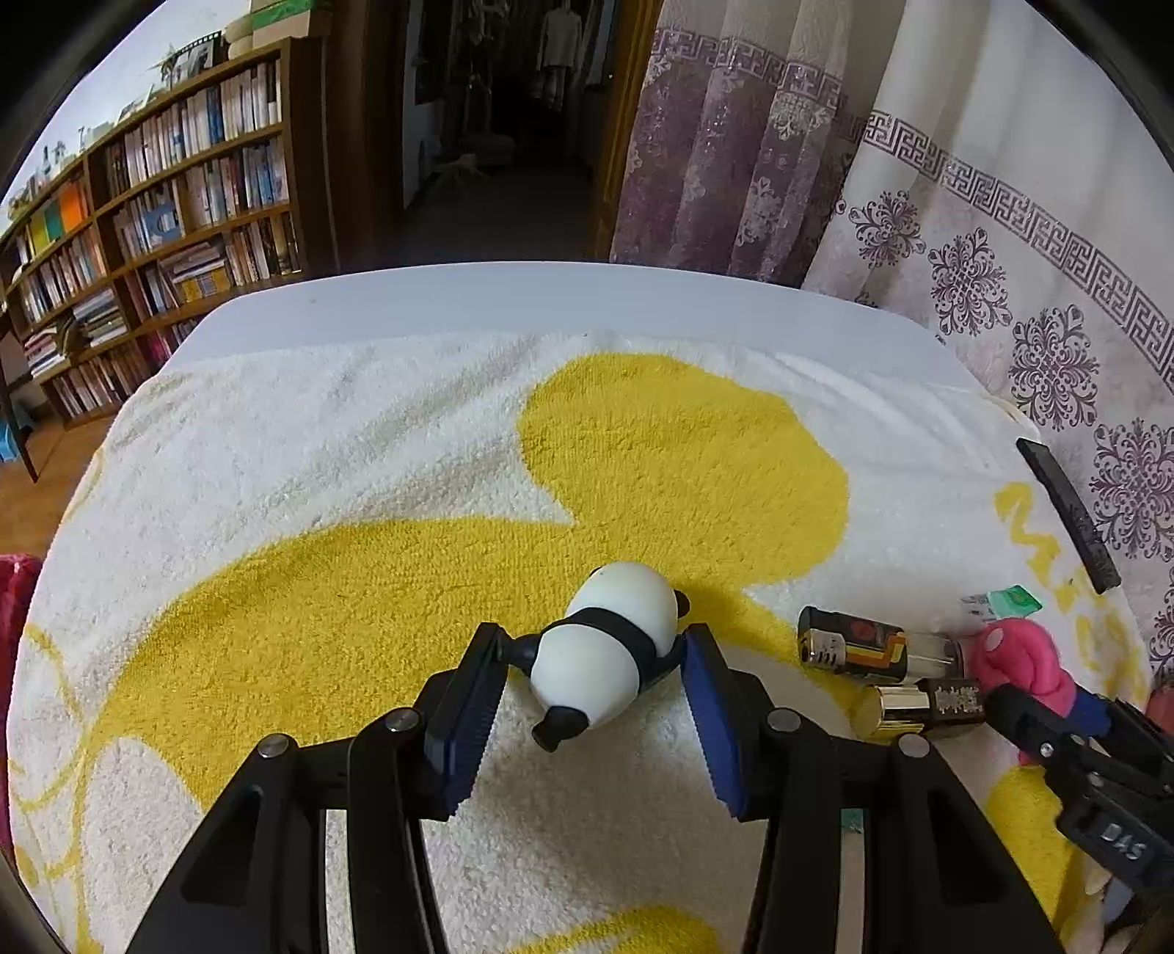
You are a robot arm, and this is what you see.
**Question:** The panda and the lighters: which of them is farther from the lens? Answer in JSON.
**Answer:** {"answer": "lighters"}

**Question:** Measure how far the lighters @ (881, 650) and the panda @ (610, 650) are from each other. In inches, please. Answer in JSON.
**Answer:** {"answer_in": 4.2}

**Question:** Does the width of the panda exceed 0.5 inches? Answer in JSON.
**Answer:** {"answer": true}

